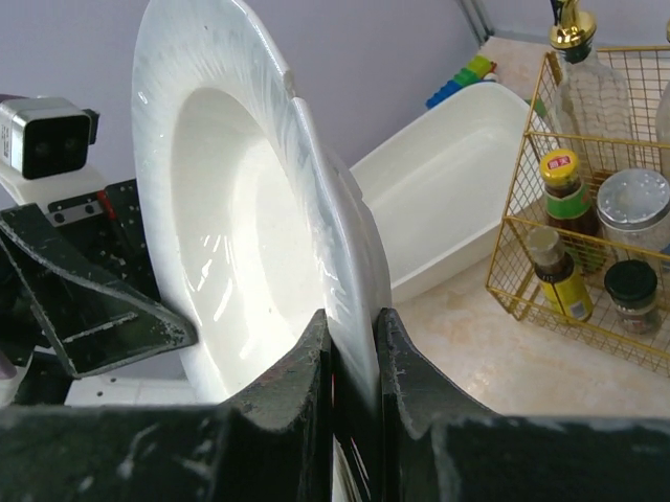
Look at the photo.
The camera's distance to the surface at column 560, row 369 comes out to 50.5 cm.
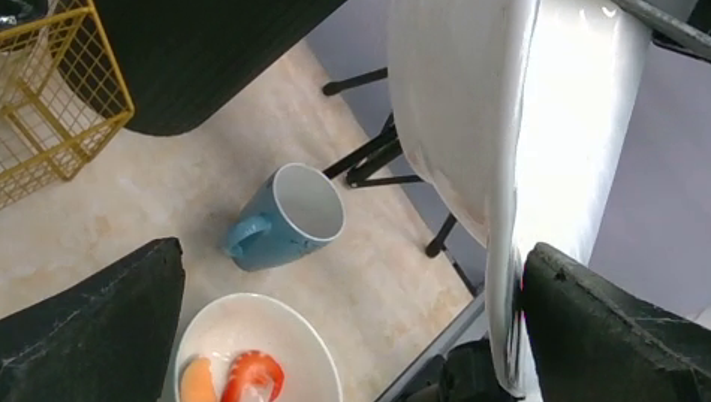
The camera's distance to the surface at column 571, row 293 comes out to 11.8 cm.
